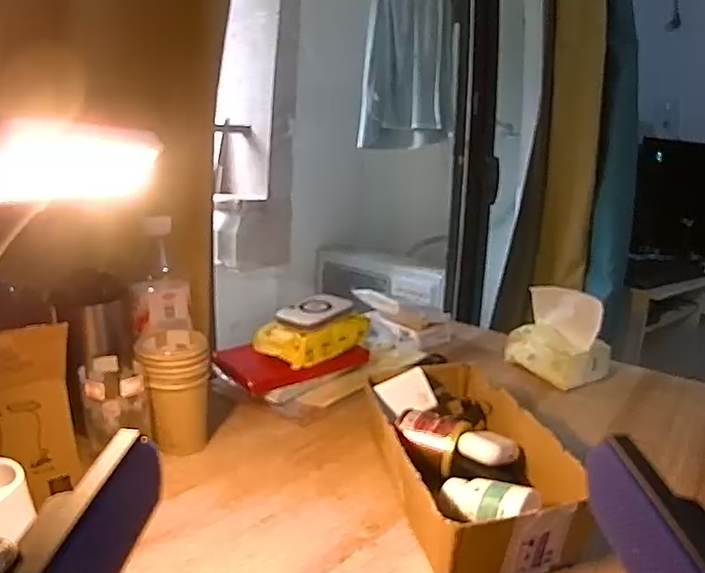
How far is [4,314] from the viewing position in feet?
1.19

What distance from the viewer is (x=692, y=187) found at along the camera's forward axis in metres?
1.69

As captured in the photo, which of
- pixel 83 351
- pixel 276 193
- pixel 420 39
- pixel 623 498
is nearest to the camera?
pixel 623 498

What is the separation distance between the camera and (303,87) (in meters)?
2.46

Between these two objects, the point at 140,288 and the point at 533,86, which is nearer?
the point at 140,288

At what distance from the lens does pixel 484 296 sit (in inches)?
57.20

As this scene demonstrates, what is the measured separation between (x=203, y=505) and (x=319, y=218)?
244.8 centimetres

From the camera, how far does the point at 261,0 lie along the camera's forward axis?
2.12m

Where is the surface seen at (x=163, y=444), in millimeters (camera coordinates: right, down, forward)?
(-187, 155, 506)

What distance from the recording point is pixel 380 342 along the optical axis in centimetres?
76.4

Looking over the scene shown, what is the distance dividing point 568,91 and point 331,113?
1.51m

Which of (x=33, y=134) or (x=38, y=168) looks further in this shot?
(x=38, y=168)

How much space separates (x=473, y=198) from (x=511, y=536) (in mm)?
1097

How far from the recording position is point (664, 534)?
0.07 m

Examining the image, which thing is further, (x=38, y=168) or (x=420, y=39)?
(x=420, y=39)

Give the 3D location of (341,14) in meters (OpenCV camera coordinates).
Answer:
(-0.054, -1.209, 2.252)

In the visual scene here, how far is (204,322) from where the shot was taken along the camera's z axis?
0.64 m

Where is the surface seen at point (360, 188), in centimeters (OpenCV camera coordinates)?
(4.0, -49.9, 279.4)

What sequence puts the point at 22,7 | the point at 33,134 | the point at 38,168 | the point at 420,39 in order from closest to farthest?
1. the point at 33,134
2. the point at 38,168
3. the point at 22,7
4. the point at 420,39

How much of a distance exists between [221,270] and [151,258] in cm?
192.5

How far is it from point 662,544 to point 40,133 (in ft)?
0.82

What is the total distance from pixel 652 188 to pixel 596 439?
1.60m

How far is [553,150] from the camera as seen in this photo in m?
1.27
